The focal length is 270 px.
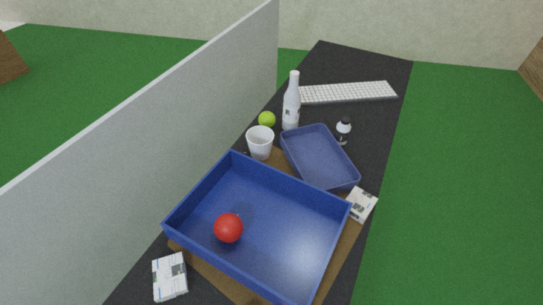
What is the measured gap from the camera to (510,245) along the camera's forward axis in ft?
5.561

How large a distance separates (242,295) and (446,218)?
5.597ft

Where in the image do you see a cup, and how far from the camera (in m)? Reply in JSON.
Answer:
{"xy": [260, 138], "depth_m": 0.933}

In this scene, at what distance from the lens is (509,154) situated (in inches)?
87.52

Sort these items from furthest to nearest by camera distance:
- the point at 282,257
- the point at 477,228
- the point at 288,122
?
1. the point at 477,228
2. the point at 288,122
3. the point at 282,257

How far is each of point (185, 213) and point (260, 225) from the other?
20.9 centimetres

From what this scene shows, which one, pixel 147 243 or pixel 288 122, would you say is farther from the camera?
pixel 147 243

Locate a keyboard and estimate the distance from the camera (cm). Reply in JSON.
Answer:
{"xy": [346, 93], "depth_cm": 116.1}

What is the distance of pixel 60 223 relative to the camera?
0.746 meters

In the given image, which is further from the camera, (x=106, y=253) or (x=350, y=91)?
(x=350, y=91)

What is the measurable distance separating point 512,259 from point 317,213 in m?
1.633

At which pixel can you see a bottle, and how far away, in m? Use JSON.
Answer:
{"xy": [342, 131], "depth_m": 0.926}

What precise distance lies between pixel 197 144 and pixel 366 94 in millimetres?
775

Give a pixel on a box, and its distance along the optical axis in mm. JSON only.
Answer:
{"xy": [360, 204], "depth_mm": 778}

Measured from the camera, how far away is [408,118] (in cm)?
249.9

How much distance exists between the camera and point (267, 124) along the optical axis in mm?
994

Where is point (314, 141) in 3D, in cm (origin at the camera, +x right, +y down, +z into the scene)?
(15.4, -4.0, 98.2)

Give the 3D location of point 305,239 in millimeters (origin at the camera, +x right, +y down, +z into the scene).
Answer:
(92, 233, 731)

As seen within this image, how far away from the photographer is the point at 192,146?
1206 millimetres

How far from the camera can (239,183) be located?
850 millimetres

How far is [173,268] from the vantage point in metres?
0.650
